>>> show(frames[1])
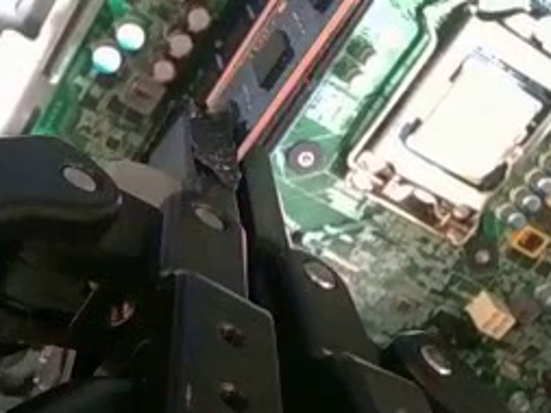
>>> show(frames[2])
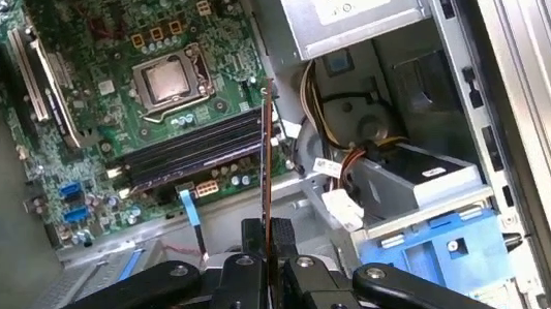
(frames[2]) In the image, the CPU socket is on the left.
